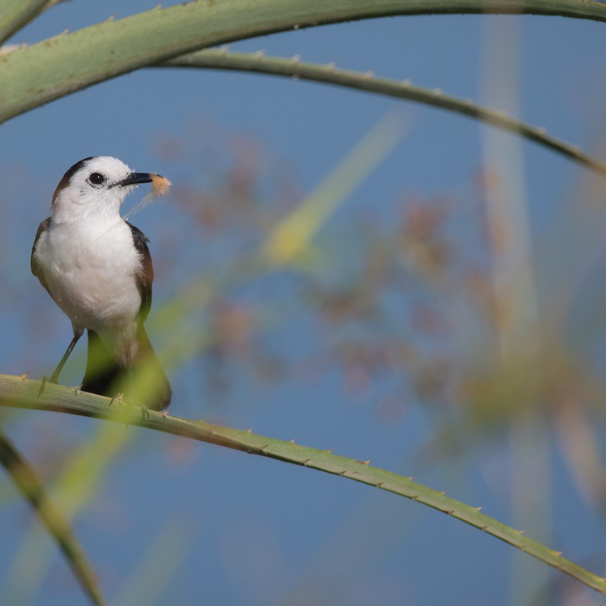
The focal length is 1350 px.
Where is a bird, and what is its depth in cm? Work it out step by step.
Location: (102, 278)
Edges: (80, 160), (126, 400)
Apparent size = √((126 - 80)² + (400 - 160)²) = 244 px
True size ≈ 11.8 cm
Distance = focal length × true size / apparent size = 1350 × 11.8 / 244 = 65.3 cm
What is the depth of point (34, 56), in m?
0.431
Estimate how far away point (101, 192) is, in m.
0.636
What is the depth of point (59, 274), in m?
0.631
